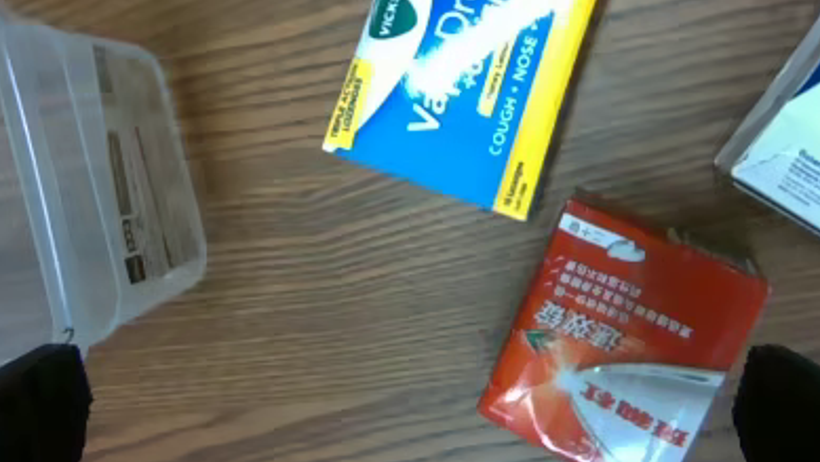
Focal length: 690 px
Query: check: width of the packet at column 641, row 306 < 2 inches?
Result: No
